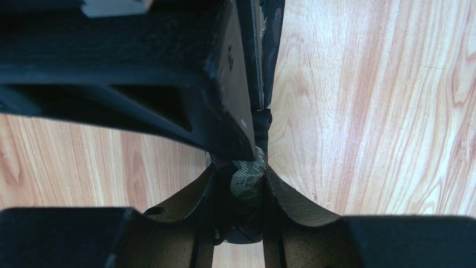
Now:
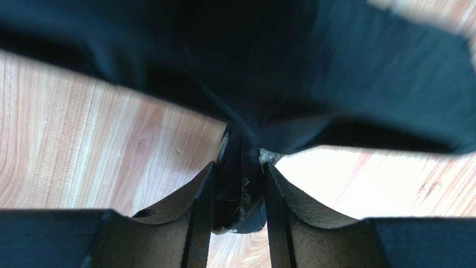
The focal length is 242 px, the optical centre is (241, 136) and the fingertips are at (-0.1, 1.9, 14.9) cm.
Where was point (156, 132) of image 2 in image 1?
[143, 172]
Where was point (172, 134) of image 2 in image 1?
[155, 170]
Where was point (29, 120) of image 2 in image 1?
[55, 173]
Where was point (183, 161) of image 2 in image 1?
[173, 190]
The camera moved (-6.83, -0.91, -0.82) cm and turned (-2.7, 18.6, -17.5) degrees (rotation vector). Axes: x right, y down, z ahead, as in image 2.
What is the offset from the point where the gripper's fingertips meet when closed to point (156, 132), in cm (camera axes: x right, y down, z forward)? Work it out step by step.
Same point in image 1: (143, 172)
Lens distortion: small
With the camera's turn undone = (143, 172) rotated by (2.7, -18.6, 17.5) degrees = (28, 116)
Parallax in x = 28 - 156 = -128 px
Pixels from centre = 28 - 241 = -213 px
Depth = (focal length * move right - pixels from centre * move ahead) / parallax = (242 * (-6.83) - (-213) * (-0.82)) / (-128) = (-1652.86 - 174.66) / (-128) = -1827.52 / (-128) = 14.3 cm
Right of the camera = (x - centre x) * depth / focal length = (156 - 241) * 14.3 / 242 = -5.0 cm
Down from the camera = (y - centre y) * depth / focal length = (132 - 136) * 14.3 / 242 = -0.2 cm
From the fingertips = (right, down, depth) - fingertips = (-5.0, -0.2, 14.3) - (-0.1, 1.9, 14.9) = (-4.9, -2.1, -0.6) cm
Between the fingers? no
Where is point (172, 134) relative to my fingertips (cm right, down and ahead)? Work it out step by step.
Same point in image 1: (155, 170)
Lens distortion: small
With the camera's turn undone = (155, 170) rotated by (2.7, -18.6, 17.5) degrees = (46, 118)
Parallax in x = 46 - 172 = -126 px
Pixels from centre = 46 - 241 = -195 px
Depth = (focal length * move right - pixels from centre * move ahead) / parallax = (242 * (-6.83) - (-195) * (-0.82)) / (-126) = (-1652.86 - 159.9) / (-126) = -1812.76 / (-126) = 14.4 cm
Right of the camera = (x - centre x) * depth / focal length = (172 - 241) * 14.4 / 242 = -4.1 cm
Down from the camera = (y - centre y) * depth / focal length = (134 - 136) * 14.4 / 242 = -0.1 cm
From the fingertips = (right, down, depth) - fingertips = (-4.1, -0.1, 14.4) - (-0.1, 1.9, 14.9) = (-4.0, -2.0, -0.5) cm
Between the fingers? maybe
